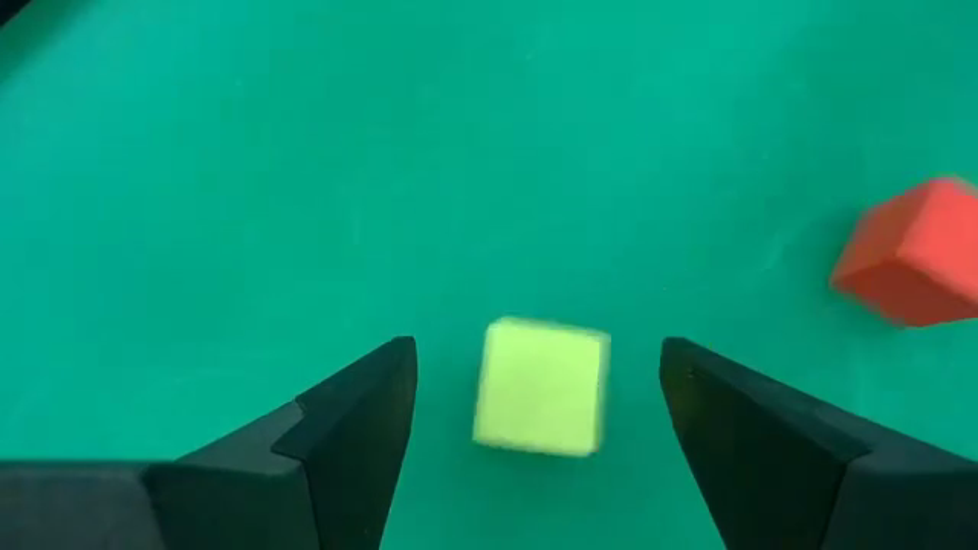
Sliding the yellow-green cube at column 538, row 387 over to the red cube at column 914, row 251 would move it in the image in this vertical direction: up.
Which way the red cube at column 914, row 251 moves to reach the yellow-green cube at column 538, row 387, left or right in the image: left.
